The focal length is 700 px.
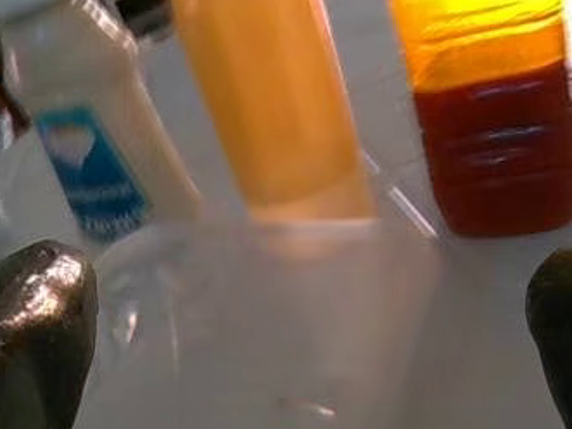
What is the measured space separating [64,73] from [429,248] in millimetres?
158

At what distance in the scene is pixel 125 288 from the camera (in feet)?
0.966

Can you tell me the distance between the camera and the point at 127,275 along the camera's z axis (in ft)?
0.990

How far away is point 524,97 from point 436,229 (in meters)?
0.064

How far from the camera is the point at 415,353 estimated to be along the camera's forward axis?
21.5cm

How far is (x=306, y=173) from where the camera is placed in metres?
0.273

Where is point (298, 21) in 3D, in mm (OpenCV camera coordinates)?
(4, -68, 255)

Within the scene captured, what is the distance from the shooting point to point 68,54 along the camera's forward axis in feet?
0.916

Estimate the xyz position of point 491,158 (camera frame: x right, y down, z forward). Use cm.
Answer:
(7.0, -1.9, 24.5)

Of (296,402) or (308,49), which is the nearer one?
(296,402)

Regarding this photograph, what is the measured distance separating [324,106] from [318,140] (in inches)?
0.51

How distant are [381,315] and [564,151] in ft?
0.266

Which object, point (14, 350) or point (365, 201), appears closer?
point (14, 350)

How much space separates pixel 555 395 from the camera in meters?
0.095

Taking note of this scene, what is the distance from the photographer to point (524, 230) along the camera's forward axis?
0.252 m

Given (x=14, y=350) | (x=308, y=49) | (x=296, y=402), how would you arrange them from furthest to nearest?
1. (x=308, y=49)
2. (x=296, y=402)
3. (x=14, y=350)

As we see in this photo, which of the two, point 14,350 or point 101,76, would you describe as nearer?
point 14,350

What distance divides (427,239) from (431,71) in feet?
0.214

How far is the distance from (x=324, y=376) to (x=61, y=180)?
0.535 feet

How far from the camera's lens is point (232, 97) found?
264mm

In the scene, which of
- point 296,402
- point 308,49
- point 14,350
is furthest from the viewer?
point 308,49

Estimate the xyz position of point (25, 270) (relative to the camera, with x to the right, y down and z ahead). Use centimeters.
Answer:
(-3.2, 0.7, 8.5)

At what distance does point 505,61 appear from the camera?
22.8 centimetres
